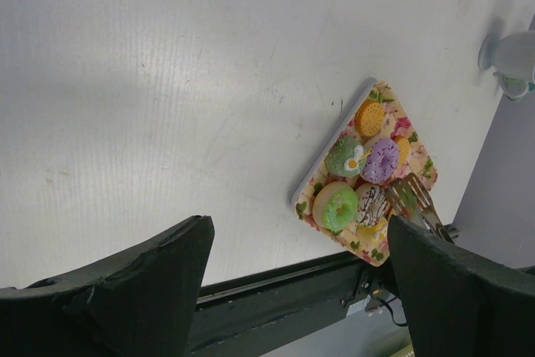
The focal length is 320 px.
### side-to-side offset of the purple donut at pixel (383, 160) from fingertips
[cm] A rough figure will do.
11 centimeters to the right

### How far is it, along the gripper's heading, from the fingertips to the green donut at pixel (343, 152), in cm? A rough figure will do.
Approximately 21 centimeters

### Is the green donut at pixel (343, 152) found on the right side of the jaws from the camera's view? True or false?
True

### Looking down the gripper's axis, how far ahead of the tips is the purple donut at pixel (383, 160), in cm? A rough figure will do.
Approximately 23 centimeters

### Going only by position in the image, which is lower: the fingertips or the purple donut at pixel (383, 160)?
The fingertips

